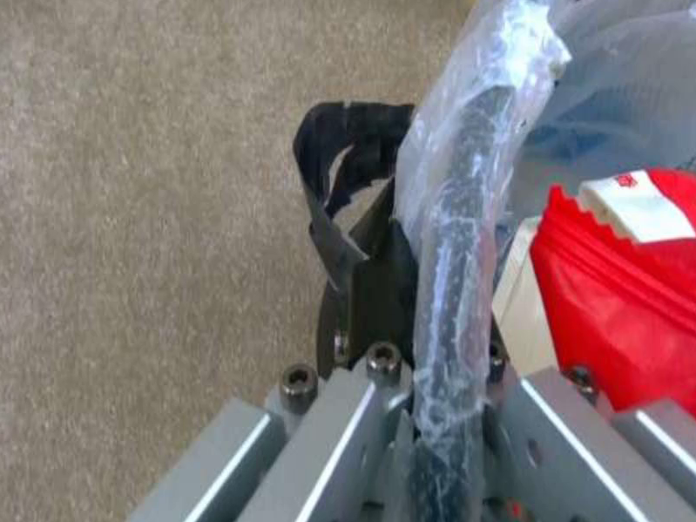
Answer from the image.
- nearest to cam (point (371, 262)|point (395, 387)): point (395, 387)
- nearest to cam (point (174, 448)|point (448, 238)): point (448, 238)
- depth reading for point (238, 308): 41.8 centimetres
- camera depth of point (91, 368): 38.2 centimetres
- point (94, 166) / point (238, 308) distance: 18.1 centimetres
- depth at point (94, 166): 43.2 centimetres
